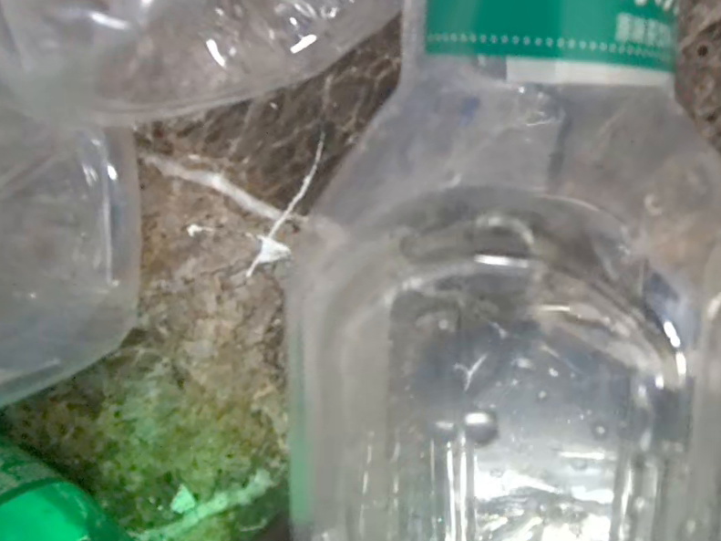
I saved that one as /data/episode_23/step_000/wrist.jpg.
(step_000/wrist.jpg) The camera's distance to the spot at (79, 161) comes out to 0.134 metres.
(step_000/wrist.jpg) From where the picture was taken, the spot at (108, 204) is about 0.139 metres away.
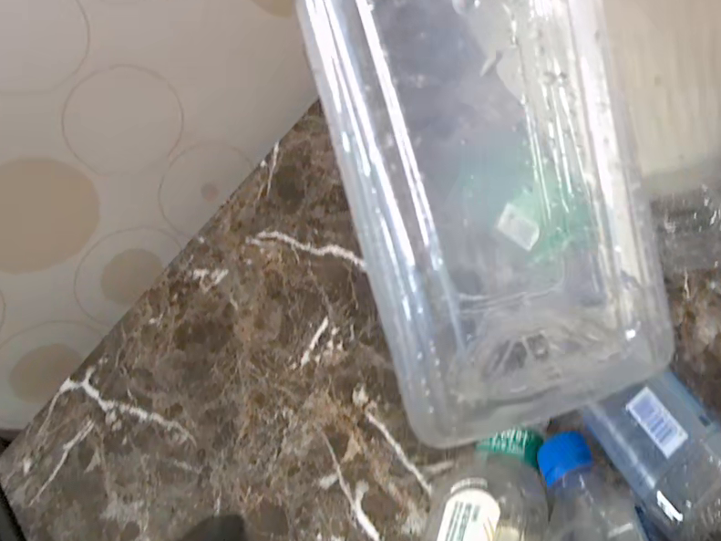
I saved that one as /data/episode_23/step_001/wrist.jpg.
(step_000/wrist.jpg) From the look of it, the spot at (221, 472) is 0.165 metres from the camera.
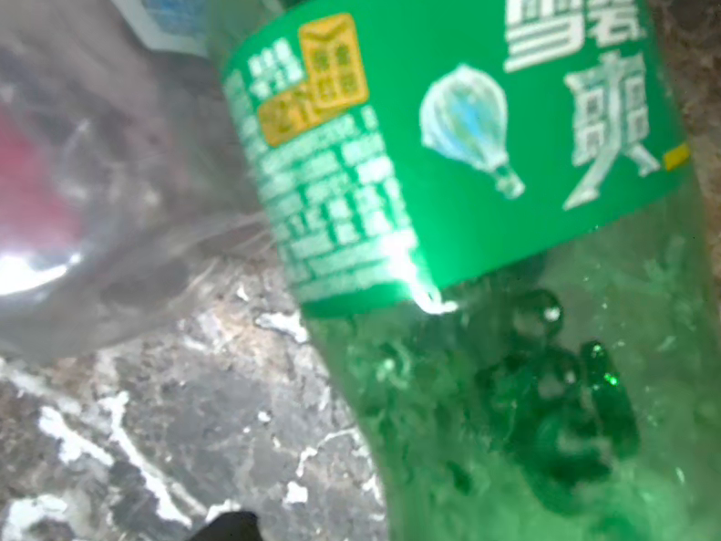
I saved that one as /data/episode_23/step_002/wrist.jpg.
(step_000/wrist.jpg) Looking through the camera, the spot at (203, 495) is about 0.168 metres away.
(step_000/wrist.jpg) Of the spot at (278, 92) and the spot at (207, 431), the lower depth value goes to the spot at (278, 92).
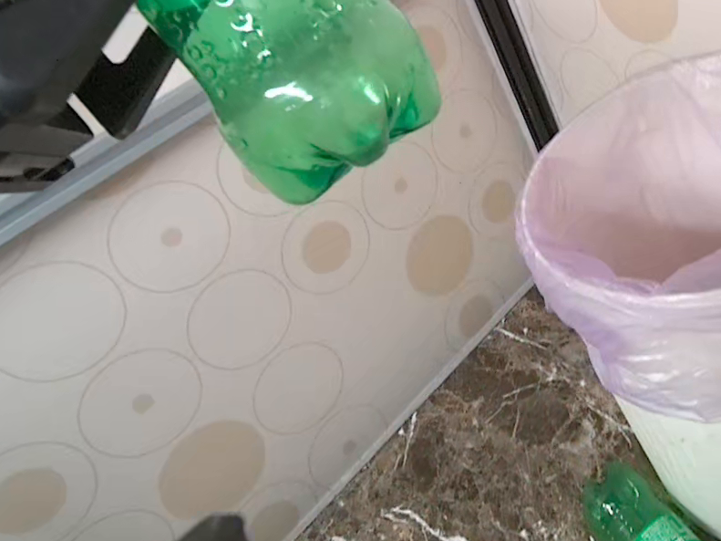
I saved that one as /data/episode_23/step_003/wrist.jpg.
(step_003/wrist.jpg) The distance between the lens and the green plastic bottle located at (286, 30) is 0.169 metres.
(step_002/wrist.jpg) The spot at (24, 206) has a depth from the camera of 0.096 metres.
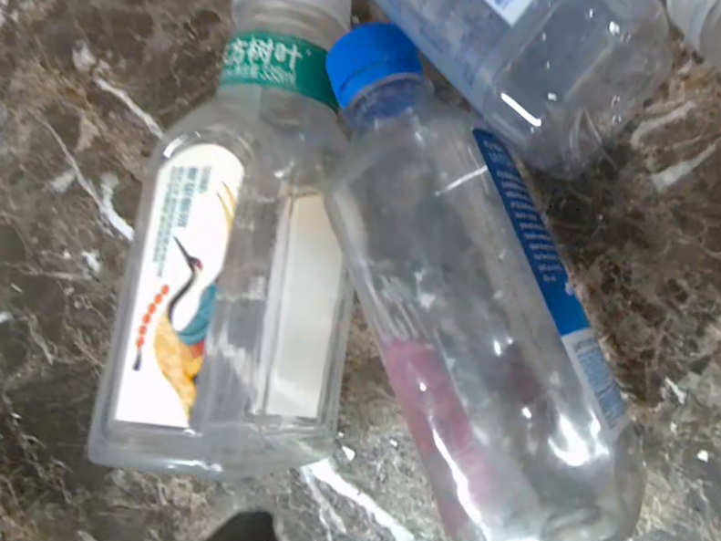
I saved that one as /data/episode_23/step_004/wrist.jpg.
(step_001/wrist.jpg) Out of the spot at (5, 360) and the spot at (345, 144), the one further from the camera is the spot at (5, 360).
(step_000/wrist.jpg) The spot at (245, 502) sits 0.164 metres from the camera.
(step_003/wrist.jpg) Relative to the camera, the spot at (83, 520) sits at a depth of 0.726 metres.
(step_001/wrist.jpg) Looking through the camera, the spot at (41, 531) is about 0.608 metres away.
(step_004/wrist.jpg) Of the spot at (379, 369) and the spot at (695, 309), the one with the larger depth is the spot at (379, 369).
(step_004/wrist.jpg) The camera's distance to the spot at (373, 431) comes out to 0.243 metres.
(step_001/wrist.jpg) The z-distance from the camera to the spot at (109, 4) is 0.634 metres.
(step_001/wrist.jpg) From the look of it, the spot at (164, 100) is 0.697 metres from the camera.
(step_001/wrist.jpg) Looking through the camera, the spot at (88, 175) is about 0.689 metres away.
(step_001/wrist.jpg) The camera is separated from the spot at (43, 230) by 0.690 metres.
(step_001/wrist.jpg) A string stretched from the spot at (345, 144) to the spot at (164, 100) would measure 0.629 metres.
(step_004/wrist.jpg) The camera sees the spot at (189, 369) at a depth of 0.199 metres.
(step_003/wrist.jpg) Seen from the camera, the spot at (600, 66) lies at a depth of 0.670 metres.
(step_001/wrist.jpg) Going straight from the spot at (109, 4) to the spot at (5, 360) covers 0.332 metres.
